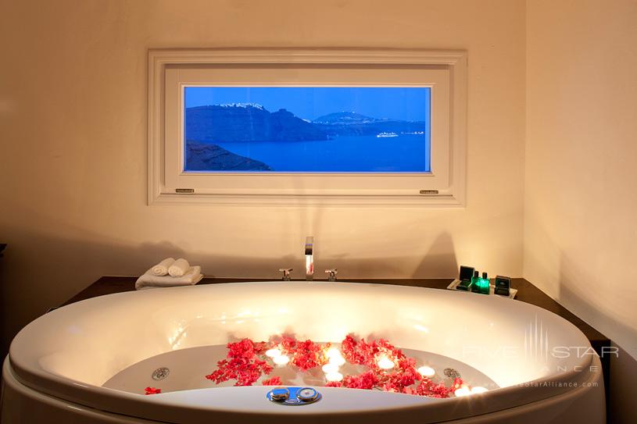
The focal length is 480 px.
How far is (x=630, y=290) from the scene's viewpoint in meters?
1.53

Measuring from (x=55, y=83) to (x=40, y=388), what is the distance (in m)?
1.69

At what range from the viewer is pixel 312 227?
2354mm

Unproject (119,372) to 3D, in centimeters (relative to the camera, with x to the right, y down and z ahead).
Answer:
(-71, 58, 172)

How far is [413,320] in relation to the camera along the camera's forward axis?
1.90 m

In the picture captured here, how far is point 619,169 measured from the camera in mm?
1574

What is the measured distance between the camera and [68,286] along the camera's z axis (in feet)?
7.90

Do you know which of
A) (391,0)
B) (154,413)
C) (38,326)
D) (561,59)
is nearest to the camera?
(154,413)

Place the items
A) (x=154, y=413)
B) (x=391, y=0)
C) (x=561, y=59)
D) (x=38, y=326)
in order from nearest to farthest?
(x=154, y=413), (x=38, y=326), (x=561, y=59), (x=391, y=0)

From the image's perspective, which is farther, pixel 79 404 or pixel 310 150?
pixel 310 150

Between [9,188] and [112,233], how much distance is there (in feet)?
1.81

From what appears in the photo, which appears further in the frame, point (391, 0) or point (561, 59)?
point (391, 0)

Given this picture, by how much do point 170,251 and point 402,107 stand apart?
4.52 ft

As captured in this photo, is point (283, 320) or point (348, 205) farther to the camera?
point (348, 205)

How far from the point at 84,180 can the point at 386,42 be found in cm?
162

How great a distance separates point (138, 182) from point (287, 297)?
0.98 m

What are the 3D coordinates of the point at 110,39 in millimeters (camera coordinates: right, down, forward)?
(-1005, -835, 2312)

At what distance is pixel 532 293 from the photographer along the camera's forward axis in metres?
2.12

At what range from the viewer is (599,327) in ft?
5.56

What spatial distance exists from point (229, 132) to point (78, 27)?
861 millimetres

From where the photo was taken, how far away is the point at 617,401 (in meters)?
1.61

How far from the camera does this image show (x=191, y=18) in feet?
7.57

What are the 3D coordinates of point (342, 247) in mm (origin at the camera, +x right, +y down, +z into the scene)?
(120, 174, 2367)
